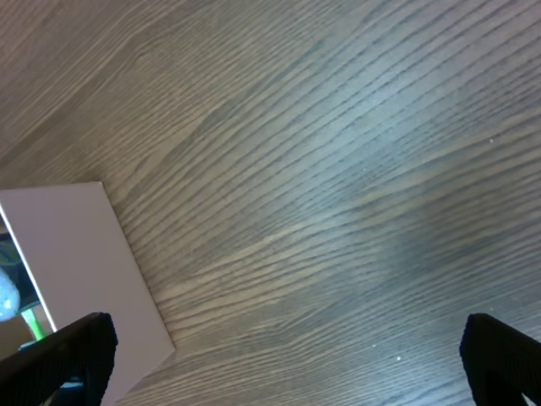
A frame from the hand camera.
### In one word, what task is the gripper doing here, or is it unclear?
Unclear

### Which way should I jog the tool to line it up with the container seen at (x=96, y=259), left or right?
left

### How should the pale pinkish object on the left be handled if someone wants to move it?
Hold it gently by its sides and keep it steady so nothing inside spills out.

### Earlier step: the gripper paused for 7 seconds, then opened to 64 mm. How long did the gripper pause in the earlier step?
7 seconds

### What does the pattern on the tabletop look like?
It has a wood grain of wavy, roughly parallel dark lines on brown.

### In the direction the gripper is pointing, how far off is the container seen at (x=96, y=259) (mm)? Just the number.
198

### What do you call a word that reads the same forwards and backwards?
A palindrome

